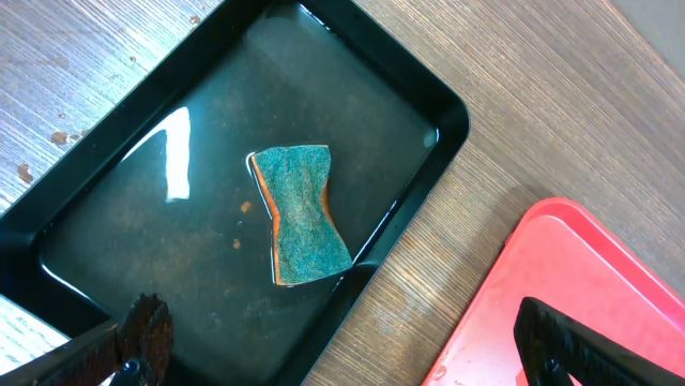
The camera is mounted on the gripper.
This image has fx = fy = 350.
Teleop check — nudging the hand 20cm forward, would it still be short of the teal-and-orange sponge? no
I want to know the distance between the gripper fingertips and the black tray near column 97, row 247. Give it in cm. It's 19.7cm.
I'm aiming for the teal-and-orange sponge: left or right from here? left
